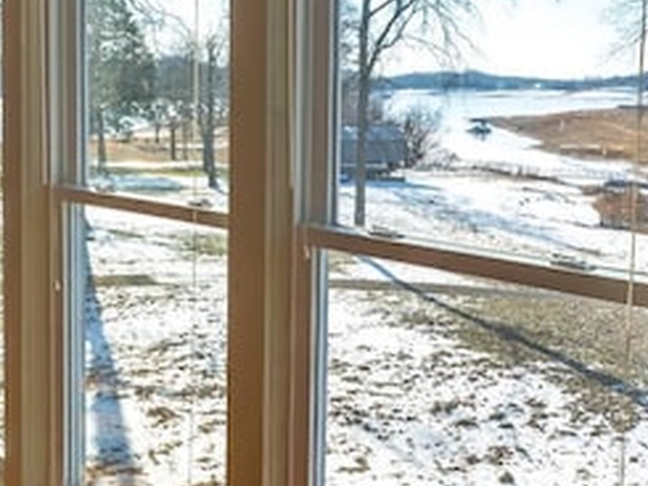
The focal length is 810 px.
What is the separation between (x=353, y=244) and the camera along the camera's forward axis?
5.38ft

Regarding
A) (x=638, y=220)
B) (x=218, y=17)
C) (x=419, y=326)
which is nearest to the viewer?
(x=638, y=220)

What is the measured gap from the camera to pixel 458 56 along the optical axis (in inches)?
56.7

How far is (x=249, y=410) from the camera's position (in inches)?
73.0

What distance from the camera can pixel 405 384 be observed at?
5.43 feet

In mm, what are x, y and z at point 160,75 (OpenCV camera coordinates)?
(-410, -439, 2141)

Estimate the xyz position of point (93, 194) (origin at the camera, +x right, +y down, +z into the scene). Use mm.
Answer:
(-605, -147, 2336)

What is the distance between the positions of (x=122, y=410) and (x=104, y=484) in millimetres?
223

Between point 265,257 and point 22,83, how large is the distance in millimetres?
1065

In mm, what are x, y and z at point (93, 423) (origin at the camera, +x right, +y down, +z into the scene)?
(-627, 492, 2547)

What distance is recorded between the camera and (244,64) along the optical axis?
1.73m

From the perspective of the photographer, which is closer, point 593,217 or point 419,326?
point 593,217

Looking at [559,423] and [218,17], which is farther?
[218,17]

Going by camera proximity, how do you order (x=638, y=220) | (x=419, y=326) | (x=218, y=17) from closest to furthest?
(x=638, y=220), (x=419, y=326), (x=218, y=17)

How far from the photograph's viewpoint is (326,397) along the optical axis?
1.79 metres

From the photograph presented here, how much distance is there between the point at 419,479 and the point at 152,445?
945 millimetres

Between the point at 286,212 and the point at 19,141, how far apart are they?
3.48 ft

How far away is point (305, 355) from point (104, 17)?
1148 millimetres

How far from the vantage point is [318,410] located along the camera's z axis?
5.88ft

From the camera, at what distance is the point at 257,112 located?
172cm

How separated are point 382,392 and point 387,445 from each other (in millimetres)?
104

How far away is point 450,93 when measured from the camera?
1.46 meters
